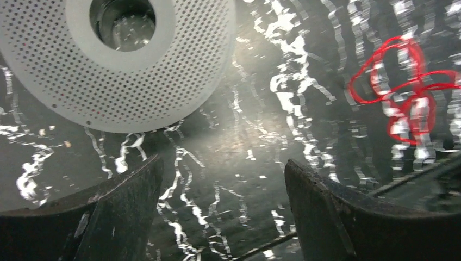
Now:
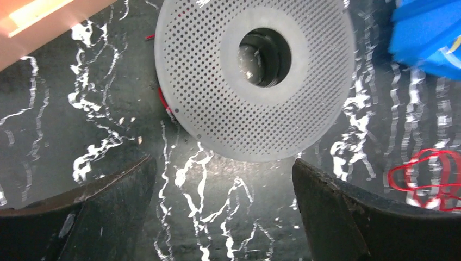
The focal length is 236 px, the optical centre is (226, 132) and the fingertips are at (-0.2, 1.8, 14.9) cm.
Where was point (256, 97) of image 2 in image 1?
[130, 63]
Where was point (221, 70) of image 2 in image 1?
[80, 50]
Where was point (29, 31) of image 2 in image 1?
out of view
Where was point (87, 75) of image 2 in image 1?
out of view
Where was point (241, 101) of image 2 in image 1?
[115, 74]
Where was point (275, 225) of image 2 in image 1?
[238, 181]
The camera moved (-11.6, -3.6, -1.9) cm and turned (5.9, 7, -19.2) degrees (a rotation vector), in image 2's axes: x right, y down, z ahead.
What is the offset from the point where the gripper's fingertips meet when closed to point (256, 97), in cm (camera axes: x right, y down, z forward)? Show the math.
Match in image 1: (130, 63)
Lens distortion: small
Without the rotation = (130, 63) rotated by (-5.9, -7, 19.2) degrees = (124, 53)
Parallax in x = 124 - 256 = -132 px
Pixels from centre = 124 - 226 = -102 px
Depth = (focal length × move right - pixels from centre × move ahead) / parallax = (236 × (-11.6) - (-102) × (-1.9)) / (-132) = (-2737.6 - 193.8) / (-132) = -2931.4 / (-132) = 22.2 cm
Right of the camera = (x - centre x) × depth / focal length = (256 - 226) × 22.2 / 236 = 2.8 cm
Down from the camera = (y - centre y) × depth / focal length = (97 - 132) × 22.2 / 236 = -3.3 cm
From the fingertips = (right, down, depth) - fingertips = (2.8, -3.3, 22.2) - (-0.2, 1.8, 14.9) = (3.0, -5.1, 7.3) cm
Is that point where the fingertips would close? no
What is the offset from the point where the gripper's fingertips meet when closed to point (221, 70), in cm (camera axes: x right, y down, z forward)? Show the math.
Match in image 1: (80, 50)
Lens distortion: small
Without the rotation = (80, 50) rotated by (-5.9, -7, 19.2) degrees = (78, 21)
Parallax in x = 78 - 221 = -143 px
Pixels from centre = 78 - 226 = -148 px
Depth = (focal length × move right - pixels from centre × move ahead) / parallax = (236 × (-11.6) - (-148) × (-1.9)) / (-143) = (-2737.6 - 281.2) / (-143) = -3018.8 / (-143) = 21.1 cm
Right of the camera = (x - centre x) × depth / focal length = (221 - 226) × 21.1 / 236 = -0.4 cm
Down from the camera = (y - centre y) × depth / focal length = (70 - 132) × 21.1 / 236 = -5.5 cm
From the fingertips = (right, down, depth) - fingertips = (-0.4, -5.5, 21.1) - (-0.2, 1.8, 14.9) = (-0.2, -7.3, 6.2) cm
Is that point where the fingertips would close? no
